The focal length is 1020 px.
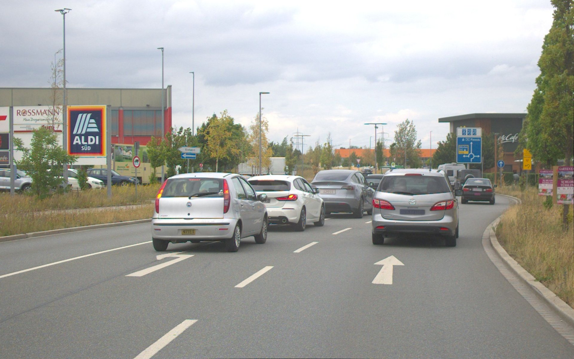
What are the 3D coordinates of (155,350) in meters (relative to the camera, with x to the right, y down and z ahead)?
(-1.08, 1.44, 8.51)

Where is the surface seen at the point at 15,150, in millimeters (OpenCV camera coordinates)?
(-12932, -1225, 49219)

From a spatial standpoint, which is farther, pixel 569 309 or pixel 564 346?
pixel 569 309

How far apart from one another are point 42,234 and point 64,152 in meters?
15.9

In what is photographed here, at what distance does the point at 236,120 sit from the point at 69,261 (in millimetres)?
49391

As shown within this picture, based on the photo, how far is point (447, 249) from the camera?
20.7m

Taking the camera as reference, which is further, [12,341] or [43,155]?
[43,155]

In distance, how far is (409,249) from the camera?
20650mm

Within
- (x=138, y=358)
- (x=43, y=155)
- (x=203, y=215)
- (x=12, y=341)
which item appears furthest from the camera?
(x=43, y=155)

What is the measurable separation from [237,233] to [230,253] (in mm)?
497

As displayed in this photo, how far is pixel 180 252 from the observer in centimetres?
1886

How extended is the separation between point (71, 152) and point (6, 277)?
26586mm

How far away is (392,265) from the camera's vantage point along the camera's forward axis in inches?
667

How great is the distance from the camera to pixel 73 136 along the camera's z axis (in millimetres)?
48462

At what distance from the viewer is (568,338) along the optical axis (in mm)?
9574

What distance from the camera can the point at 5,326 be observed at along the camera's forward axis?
31.9 ft

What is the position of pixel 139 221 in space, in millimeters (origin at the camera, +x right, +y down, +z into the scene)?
(-4552, 1413, 31993)

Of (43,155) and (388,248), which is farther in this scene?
(43,155)

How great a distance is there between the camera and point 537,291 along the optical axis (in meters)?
13.4

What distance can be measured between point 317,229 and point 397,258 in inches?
350

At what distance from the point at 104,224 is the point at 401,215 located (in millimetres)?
12081

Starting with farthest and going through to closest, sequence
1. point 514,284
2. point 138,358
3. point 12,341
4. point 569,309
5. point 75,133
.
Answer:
point 75,133 > point 514,284 > point 569,309 > point 12,341 > point 138,358

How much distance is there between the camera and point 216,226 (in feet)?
60.4
